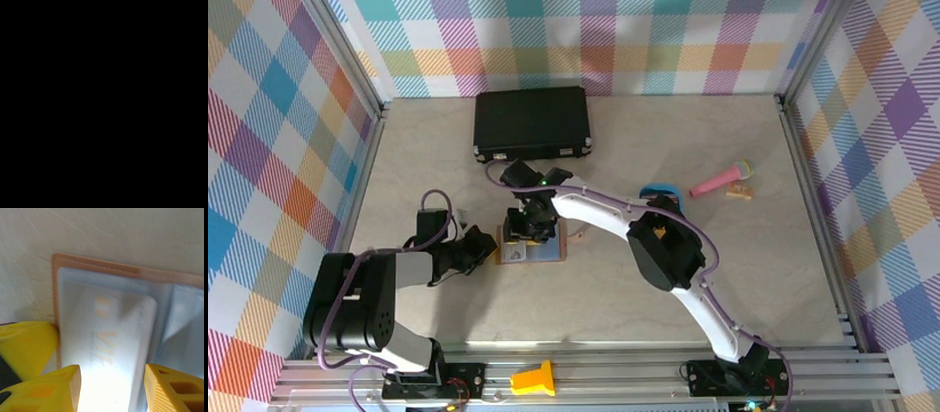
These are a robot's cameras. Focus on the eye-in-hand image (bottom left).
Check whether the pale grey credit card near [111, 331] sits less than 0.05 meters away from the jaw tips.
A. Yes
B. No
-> A
